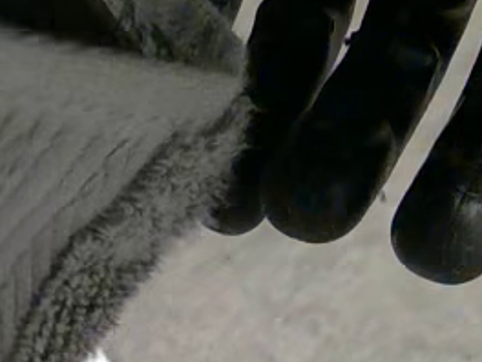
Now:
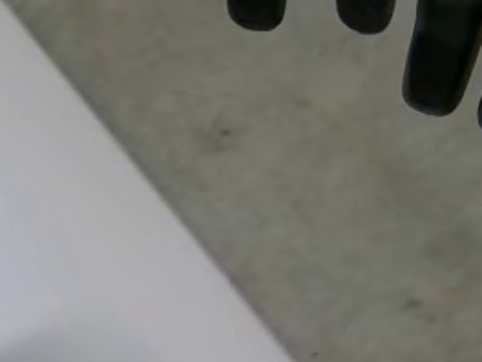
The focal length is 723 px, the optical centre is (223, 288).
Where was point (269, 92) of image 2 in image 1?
[243, 348]
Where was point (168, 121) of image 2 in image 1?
out of view
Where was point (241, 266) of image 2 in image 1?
out of view
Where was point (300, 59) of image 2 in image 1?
[268, 325]
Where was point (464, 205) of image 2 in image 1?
out of view
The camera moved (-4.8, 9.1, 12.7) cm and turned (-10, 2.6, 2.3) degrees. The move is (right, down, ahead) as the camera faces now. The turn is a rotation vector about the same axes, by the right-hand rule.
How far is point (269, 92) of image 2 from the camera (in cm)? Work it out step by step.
In image 1: (243, 348)
Lens distortion: small
Corrected for the turn = (243, 348) rotated by (10, -2.6, -2.3) degrees = (210, 221)
Shift in y = 221 - 92 = 129 px
Pixels from centre = 221 - 288 = -67 px
Depth = (focal length * move down - pixels from centre * move ahead) / shift = (723 * 9.1 - (-67) * 12.7) / 129 = (6579.3 - (-850.9)) / 129 = 7430.2 / 129 = 57.6 cm
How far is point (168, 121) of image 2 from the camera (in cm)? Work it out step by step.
In image 1: out of view, so can't triangulate
Depth ~ 59.8 cm
